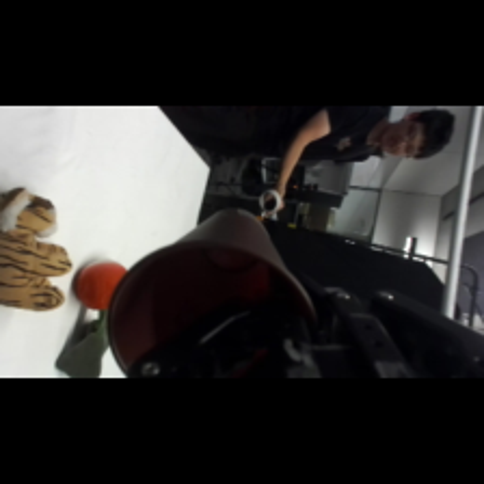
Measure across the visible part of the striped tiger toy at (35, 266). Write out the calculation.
Actual size: about 12.3 cm
Opposite edges: (35, 197), (35, 310)
Size in pixels = 310 - 197 = 113 px
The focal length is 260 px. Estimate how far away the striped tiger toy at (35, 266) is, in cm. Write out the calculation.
Depth = focal length * actual size / size in pixels = 260 * 12.3 / 113 = 28.3 cm
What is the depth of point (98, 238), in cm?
43.3
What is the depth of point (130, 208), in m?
0.494
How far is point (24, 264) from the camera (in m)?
0.275
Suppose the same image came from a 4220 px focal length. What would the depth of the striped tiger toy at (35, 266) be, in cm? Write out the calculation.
Depth = focal length * actual size / size in pixels = 4220 * 12.3 / 113 = 459.3 cm
